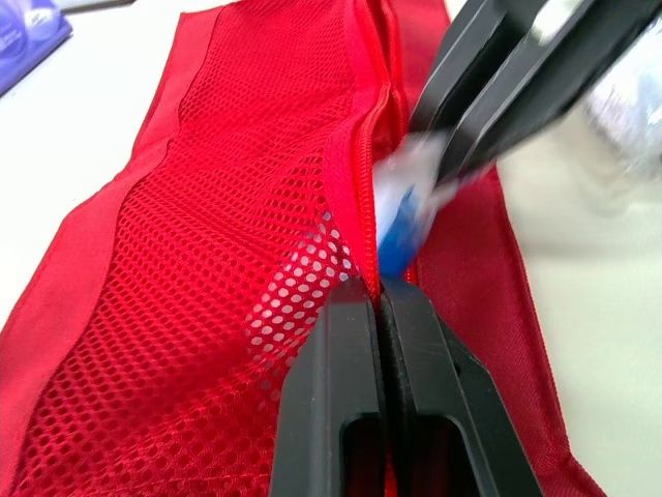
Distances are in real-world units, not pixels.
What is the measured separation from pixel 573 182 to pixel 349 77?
0.101 meters

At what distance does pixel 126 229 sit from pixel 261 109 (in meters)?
0.085

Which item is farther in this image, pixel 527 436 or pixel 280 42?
pixel 280 42

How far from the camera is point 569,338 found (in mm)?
111

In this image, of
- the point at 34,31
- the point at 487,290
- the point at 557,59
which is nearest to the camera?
the point at 557,59

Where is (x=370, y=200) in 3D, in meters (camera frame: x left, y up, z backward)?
(-0.010, 0.012, -0.101)

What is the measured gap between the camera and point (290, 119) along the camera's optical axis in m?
0.183

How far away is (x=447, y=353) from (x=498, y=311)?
6.5cm

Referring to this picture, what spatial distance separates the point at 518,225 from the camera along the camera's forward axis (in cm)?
13.4

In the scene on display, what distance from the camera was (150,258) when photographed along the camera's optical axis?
158mm

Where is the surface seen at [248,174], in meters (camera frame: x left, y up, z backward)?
(0.034, 0.030, -0.166)

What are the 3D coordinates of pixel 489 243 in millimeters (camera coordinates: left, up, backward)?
(-52, 2, -133)

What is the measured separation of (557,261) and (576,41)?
6.3 centimetres

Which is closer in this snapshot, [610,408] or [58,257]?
[610,408]

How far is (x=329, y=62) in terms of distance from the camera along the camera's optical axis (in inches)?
7.63

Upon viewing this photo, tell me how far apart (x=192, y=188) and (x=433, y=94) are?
4.42 inches

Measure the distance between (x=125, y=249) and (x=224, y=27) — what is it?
0.179 meters

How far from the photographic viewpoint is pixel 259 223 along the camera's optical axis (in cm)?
14.3

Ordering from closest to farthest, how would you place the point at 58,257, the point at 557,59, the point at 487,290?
the point at 557,59
the point at 487,290
the point at 58,257

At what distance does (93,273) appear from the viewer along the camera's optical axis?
167mm

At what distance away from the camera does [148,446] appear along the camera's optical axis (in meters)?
0.111

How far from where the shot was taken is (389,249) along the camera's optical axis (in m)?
0.107

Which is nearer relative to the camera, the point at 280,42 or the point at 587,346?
the point at 587,346
